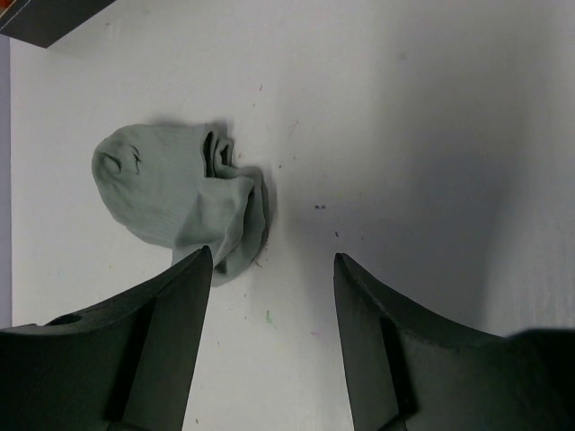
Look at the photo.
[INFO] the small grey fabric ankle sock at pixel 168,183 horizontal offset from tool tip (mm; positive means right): -75
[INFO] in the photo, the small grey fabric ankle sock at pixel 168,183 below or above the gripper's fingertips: above
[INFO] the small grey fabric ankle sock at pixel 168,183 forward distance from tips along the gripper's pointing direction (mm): 86
